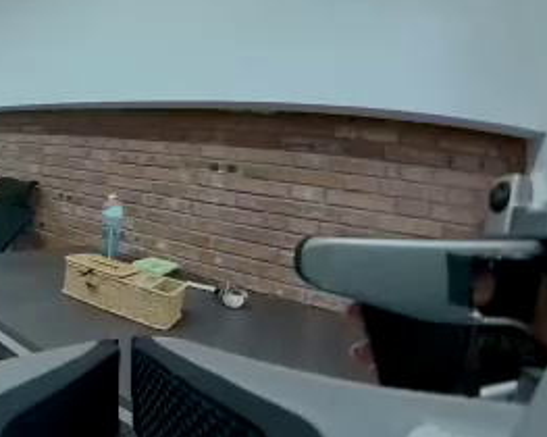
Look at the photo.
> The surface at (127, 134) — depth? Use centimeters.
128.7 centimeters.
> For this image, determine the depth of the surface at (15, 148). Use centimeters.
138.3 centimeters.
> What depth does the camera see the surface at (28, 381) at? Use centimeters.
6.3 centimeters.
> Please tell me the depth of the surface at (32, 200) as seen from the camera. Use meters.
1.356 meters.
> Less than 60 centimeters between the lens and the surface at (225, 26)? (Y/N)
N.
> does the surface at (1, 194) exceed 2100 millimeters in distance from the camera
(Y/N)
N.
